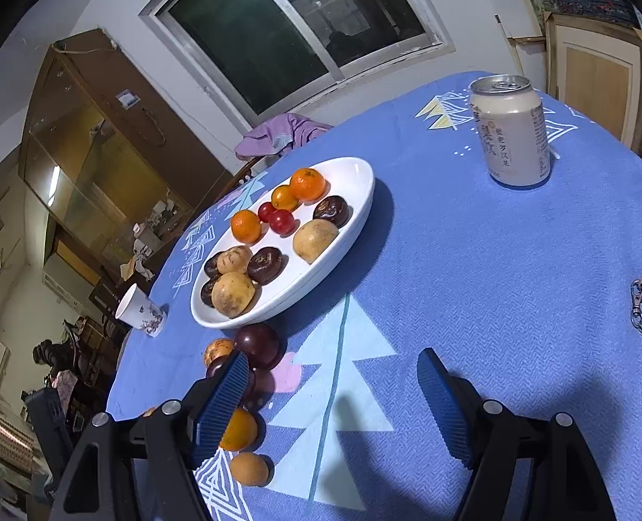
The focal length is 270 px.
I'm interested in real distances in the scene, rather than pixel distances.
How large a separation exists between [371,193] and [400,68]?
3.915 feet

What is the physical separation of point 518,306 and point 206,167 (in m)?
1.545

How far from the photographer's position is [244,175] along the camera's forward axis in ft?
3.916

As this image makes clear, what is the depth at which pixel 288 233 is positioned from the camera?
1.088 feet

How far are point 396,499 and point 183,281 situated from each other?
506mm

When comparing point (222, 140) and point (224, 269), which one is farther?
point (222, 140)

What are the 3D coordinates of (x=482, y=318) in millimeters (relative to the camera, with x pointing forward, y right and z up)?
(144, 100, -35)

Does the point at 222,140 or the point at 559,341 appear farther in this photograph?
the point at 222,140

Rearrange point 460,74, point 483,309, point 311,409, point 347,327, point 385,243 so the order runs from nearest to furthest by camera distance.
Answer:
1. point 483,309
2. point 311,409
3. point 347,327
4. point 385,243
5. point 460,74

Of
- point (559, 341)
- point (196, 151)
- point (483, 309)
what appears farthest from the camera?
point (196, 151)

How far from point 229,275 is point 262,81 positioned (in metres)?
1.434

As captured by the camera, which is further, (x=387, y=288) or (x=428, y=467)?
(x=387, y=288)

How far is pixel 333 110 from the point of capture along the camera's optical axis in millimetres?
1216

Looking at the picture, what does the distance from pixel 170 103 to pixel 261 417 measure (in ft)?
5.322

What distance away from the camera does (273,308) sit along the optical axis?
8.05 inches

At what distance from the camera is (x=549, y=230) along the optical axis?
0.147 metres

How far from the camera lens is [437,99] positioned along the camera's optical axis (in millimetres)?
375

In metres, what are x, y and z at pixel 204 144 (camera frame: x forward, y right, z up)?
(1.379, -0.673, 0.679)

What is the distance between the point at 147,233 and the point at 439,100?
1.449 metres

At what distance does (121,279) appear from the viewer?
5.026 feet

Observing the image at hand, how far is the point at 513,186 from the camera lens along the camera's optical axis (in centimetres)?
19.2

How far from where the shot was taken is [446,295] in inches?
6.73

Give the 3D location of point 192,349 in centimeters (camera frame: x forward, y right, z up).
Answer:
(31.0, -16.7, -11.2)
